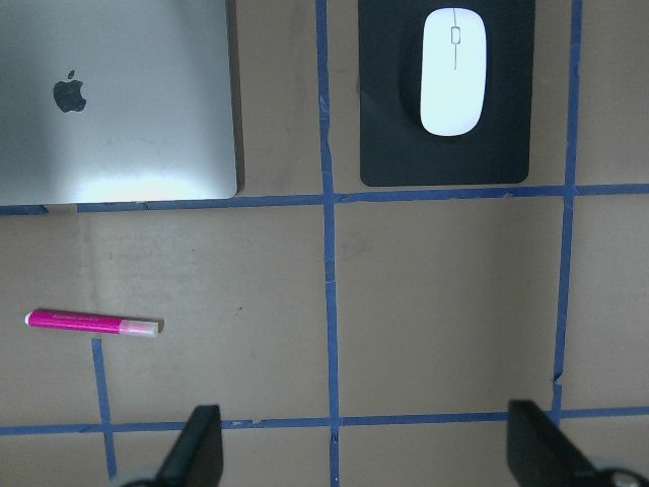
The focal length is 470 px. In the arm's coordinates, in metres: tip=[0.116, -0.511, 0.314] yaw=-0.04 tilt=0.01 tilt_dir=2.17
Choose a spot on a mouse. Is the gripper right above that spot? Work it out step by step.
Mouse: pixel (453, 53)
Spot straight below the gripper: (340, 266)
Offset right in the picture ~ 0.104 m
Offset up in the picture ~ 0.197 m
Picture right, in the arm's axes = (cos(yaw), sin(yaw)) = (cos(-0.04), sin(-0.04)) = (0.999, -0.040)
Picture up, in the arm's axes = (-sin(yaw), cos(yaw)) = (0.040, 0.999)
Move = offset right * picture right + offset up * picture up = 0.104 * (0.999, -0.040) + 0.197 * (0.040, 0.999) = (0.112, 0.193) m
Goal = tip + move = (0.116, -0.511) + (0.112, 0.193) = (0.228, -0.318) m
Distance to move = sqrt(0.112**2 + 0.193**2) = 0.223 m
Lined up (within 0.02 m)? 0.223 >= 0.02, so no
